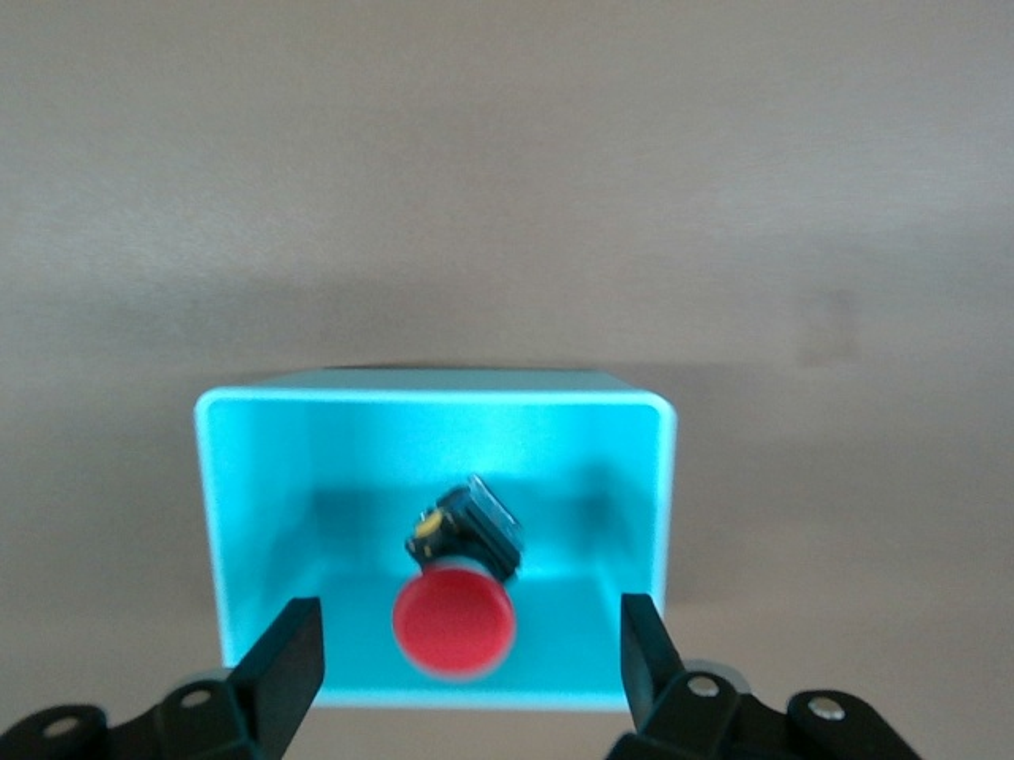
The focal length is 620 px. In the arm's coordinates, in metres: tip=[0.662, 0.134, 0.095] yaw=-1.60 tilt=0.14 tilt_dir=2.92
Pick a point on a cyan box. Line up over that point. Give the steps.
Cyan box: at (325, 463)
Where the gripper would land: (480, 571)
Error right in the picture ≈ -0.071 m
Error up in the picture ≈ 0.009 m
Picture right, in the arm's axes = (cos(yaw), sin(yaw)) = (cos(-1.60), sin(-1.60)) = (-0.029, -1.000)
Picture up, in the arm's axes = (-sin(yaw), cos(yaw)) = (1.000, -0.029)
Move = error right × picture right + error up × picture up = -0.071 × (-0.029, -1.000) + 0.009 × (1.000, -0.029) = (0.011, 0.071) m
Goal = tip + move = (0.662, 0.134) + (0.011, 0.071) = (0.673, 0.205) m
Length of the move = √(0.011² + 0.071²) = 0.072 m
Lined up before the move (within 0.02 m)? 0.072 ≥ 0.02, so no
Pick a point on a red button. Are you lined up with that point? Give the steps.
Red button: at (455, 626)
Where the gripper would land: (480, 571)
Error right in the picture ≈ -0.008 m
Error up in the picture ≈ -0.016 m
Picture right, in the arm's axes = (cos(yaw), sin(yaw)) = (cos(-1.60), sin(-1.60)) = (-0.029, -1.000)
Picture up, in the arm's axes = (-sin(yaw), cos(yaw)) = (1.000, -0.029)
Move = error right × picture right + error up × picture up = -0.008 × (-0.029, -1.000) + (-0.016) × (1.000, -0.029) = (-0.016, 0.008) m
Goal = tip + move = (0.662, 0.134) + (-0.016, 0.008) = (0.646, 0.142) m
Length of the move = √((-0.016)² + 0.008²) = 0.018 m
Lined up (within 0.02 m)? 0.018 < 0.02, so yes
